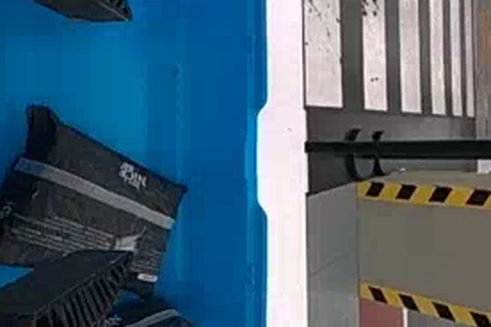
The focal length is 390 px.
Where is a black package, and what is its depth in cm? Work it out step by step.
Location: (80, 201)
Edge pixels: (3, 184), (158, 263)
Apparent span = √((158 − 3)² + (263 − 184)²) = 174 px
Physical span ≈ 12.0 cm
Depth = focal length × physical span ÷ apparent span = 390 × 12.0 ÷ 174 = 26.9 cm
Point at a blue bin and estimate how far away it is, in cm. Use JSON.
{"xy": [152, 80], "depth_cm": 31.1}
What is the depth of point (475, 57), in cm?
575.8
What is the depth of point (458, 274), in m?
2.022
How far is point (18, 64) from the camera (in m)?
0.233
